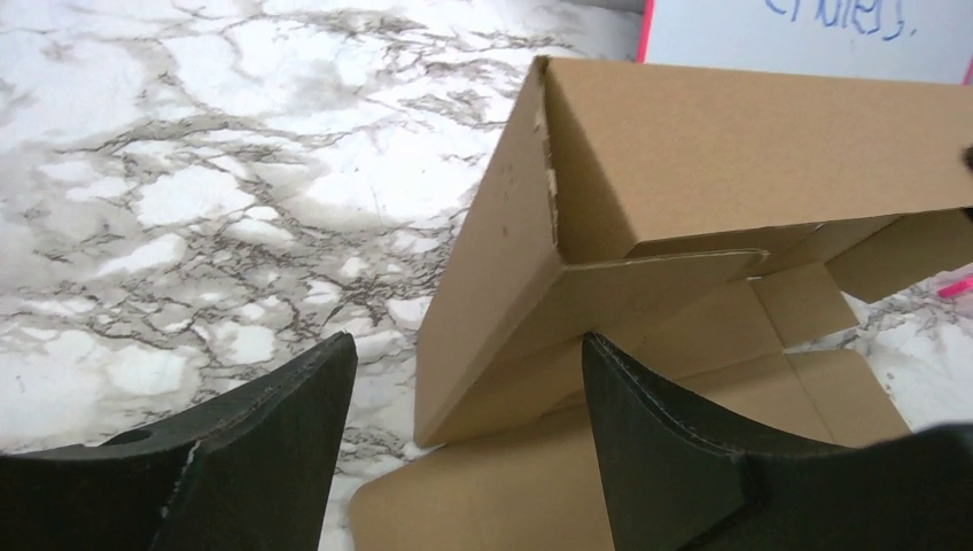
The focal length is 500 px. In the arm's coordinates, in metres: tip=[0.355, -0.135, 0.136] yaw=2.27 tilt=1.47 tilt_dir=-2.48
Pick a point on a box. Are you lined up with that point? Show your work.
Box: at (703, 195)
Going straight down, the gripper lands at: (403, 449)
Gap right in the picture ≈ 0.042 m
Gap up in the picture ≈ 0.016 m
Picture right, in the arm's axes = (cos(yaw), sin(yaw)) = (cos(2.27), sin(2.27)) = (-0.644, 0.765)
Picture up, in the arm's axes = (-sin(yaw), cos(yaw)) = (-0.765, -0.644)
Move = gap right × picture right + gap up × picture up = 0.042 × (-0.644, 0.765) + 0.016 × (-0.765, -0.644) = (-0.039, 0.022) m
Goal = tip + move = (0.355, -0.135) + (-0.039, 0.022) = (0.316, -0.113) m
Distance to move = √((-0.039)² + 0.022²) = 0.045 m
Lined up (within 0.02 m)? 0.045 ≥ 0.02, so no
